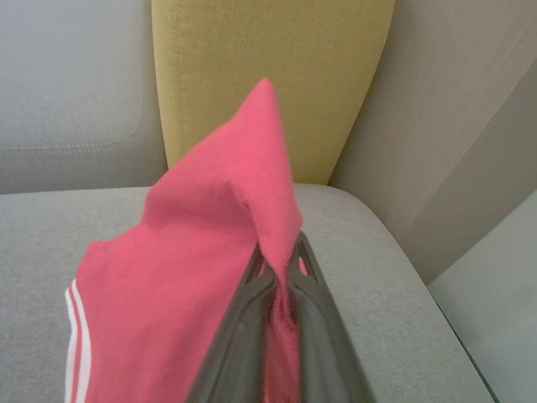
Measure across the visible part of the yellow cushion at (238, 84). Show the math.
True size ≈ 30.1 cm
Edges: (157, 84), (369, 84)
Size in pixels = 369 - 157 = 212 px
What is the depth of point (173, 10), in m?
0.31
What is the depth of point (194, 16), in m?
0.31
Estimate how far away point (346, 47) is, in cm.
36.7
